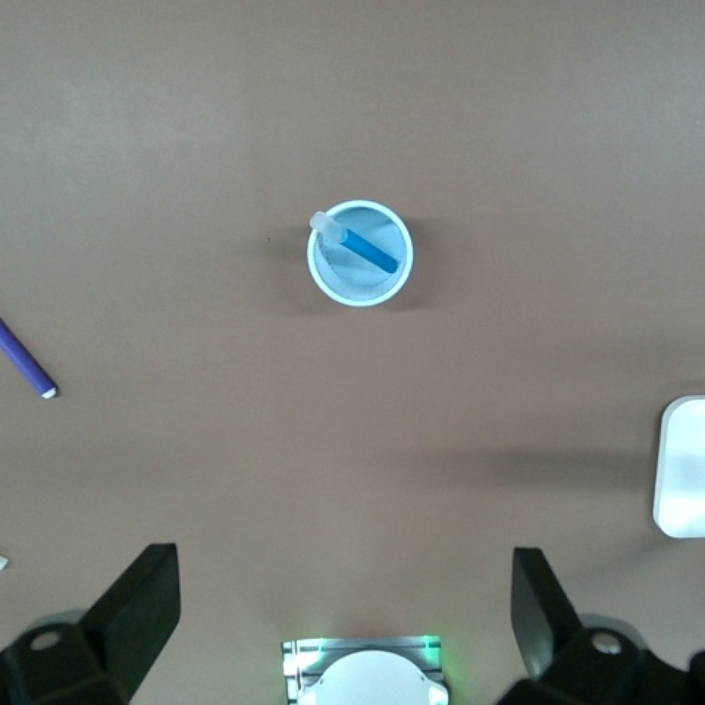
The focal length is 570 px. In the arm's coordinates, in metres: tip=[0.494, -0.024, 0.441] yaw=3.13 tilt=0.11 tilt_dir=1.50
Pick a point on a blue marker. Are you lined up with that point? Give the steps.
Blue marker: pixel (354, 246)
Where the gripper would land: (376, 317)
Offset right in the picture ≈ -0.017 m
Offset up in the picture ≈ 0.077 m
Picture right, in the arm's axes = (cos(yaw), sin(yaw)) = (cos(3.13), sin(3.13)) = (-1.000, 0.012)
Picture up, in the arm's axes = (-sin(yaw), cos(yaw)) = (-0.012, -1.000)
Move = offset right · picture right + offset up · picture up = -0.017 · (-1.000, 0.012) + 0.077 · (-0.012, -1.000) = (0.016, -0.077) m
Goal = tip + move = (0.494, -0.024) + (0.016, -0.077) = (0.510, -0.101) m
Distance to move = √(0.016² + (-0.077)²) = 0.079 m
Lined up (within 0.02 m)? 0.079 ≥ 0.02, so no
